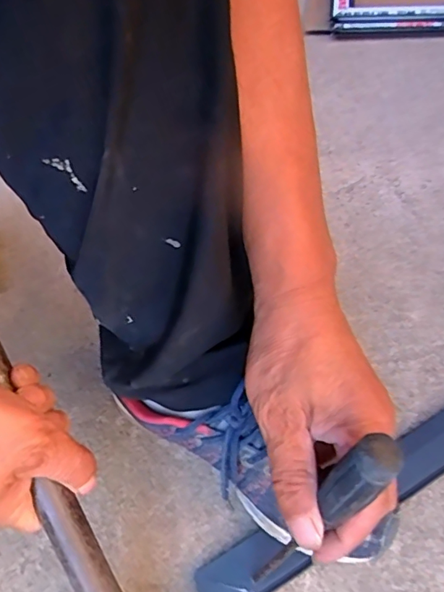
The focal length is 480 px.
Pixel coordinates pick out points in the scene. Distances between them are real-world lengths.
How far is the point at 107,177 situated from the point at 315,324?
13.3cm

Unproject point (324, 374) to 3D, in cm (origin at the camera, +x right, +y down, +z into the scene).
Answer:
(5.5, 4.2, 25.5)

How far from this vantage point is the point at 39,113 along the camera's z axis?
19.0 centimetres

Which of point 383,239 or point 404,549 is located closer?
point 404,549

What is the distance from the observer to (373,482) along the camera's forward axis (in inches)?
8.44

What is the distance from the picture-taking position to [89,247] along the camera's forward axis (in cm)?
25.0

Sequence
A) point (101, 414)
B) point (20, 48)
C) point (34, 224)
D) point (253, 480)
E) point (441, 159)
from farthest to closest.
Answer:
point (34, 224) > point (441, 159) > point (101, 414) > point (253, 480) > point (20, 48)

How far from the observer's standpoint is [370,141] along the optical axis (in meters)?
0.634

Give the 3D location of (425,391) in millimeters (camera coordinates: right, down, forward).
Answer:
(193, 90, 446)

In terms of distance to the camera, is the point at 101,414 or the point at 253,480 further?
the point at 101,414

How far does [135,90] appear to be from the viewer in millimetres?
188

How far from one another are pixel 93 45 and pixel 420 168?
534mm

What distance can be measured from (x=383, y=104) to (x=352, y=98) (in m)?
0.048

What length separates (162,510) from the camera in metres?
0.422

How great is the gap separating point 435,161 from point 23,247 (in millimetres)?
548

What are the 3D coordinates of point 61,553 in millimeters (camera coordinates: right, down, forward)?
(-105, 170, 332)

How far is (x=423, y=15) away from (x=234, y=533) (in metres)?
0.781

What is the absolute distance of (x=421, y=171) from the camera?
1.972 feet

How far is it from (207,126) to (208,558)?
338 mm

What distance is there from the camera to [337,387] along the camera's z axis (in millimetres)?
253

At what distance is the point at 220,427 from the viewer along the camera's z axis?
36.5cm

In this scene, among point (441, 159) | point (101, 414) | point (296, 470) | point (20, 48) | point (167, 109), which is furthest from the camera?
point (441, 159)
